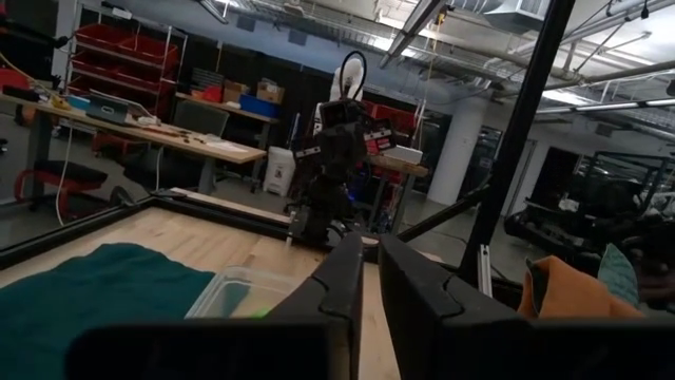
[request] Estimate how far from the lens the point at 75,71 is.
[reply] 144.4in.
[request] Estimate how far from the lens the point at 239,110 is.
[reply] 155.7in.
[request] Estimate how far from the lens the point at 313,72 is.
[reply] 181.0in.
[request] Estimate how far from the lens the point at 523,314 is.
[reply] 9.6in.
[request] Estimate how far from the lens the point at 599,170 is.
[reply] 192.3in.
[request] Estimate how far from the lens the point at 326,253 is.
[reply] 29.7in.
